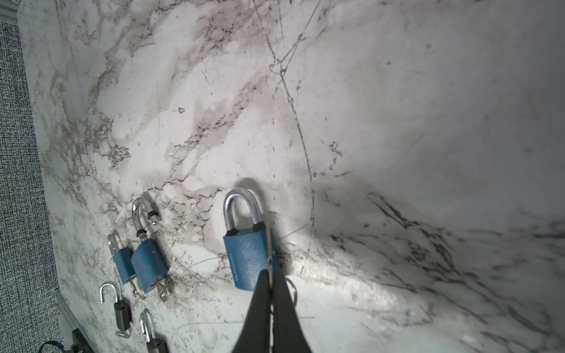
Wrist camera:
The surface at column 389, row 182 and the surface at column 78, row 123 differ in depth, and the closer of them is the surface at column 389, row 182.
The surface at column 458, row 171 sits 0.077 meters from the camera.
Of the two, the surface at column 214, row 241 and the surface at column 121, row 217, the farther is the surface at column 121, row 217.
